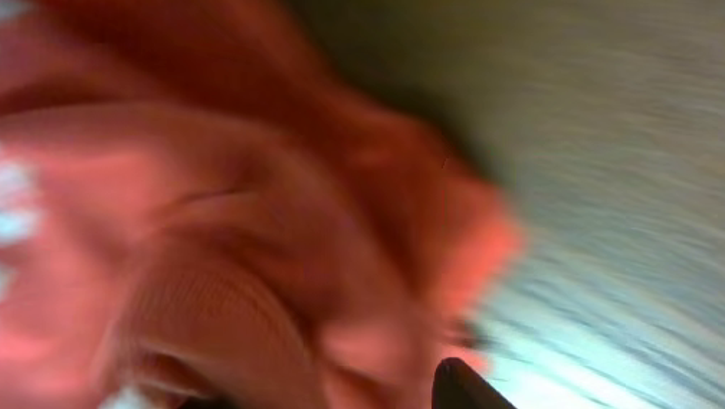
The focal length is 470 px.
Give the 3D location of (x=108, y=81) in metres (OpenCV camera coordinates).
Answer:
(-0.057, -0.028, 0.102)

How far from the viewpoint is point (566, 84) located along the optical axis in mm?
118

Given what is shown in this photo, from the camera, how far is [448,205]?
0.118 m

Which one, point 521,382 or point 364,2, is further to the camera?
point 521,382

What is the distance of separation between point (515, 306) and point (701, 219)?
5.2 cm

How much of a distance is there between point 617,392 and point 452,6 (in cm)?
11.9

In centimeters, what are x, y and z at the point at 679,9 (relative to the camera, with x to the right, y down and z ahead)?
(7.3, -4.5, 11.0)

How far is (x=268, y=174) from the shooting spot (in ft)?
0.336

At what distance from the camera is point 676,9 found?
0.110 meters

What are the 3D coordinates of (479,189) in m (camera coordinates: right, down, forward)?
(0.031, -0.004, 0.124)

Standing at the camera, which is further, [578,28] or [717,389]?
[717,389]

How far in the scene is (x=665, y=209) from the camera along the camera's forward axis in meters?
0.123

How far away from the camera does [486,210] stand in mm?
124

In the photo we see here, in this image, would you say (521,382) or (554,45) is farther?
(521,382)

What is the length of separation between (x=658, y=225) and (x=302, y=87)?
0.098 meters

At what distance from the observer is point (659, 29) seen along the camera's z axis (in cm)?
11.2

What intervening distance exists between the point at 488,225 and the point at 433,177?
0.021 meters

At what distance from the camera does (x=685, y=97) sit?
4.53 inches

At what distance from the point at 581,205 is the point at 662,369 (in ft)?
0.180

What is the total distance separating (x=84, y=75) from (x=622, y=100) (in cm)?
12.7

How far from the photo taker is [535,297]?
0.134 meters
